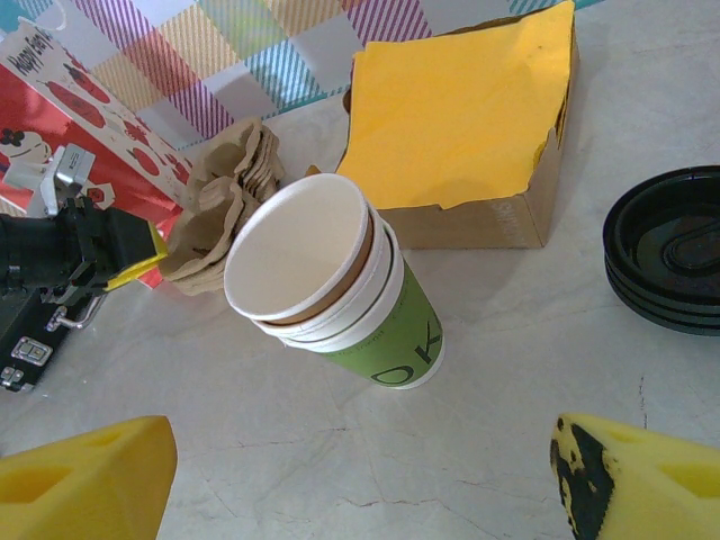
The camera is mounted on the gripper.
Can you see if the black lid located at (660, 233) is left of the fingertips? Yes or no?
no
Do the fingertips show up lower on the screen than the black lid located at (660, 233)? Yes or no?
yes
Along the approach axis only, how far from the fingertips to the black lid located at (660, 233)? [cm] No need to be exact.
17 centimetres
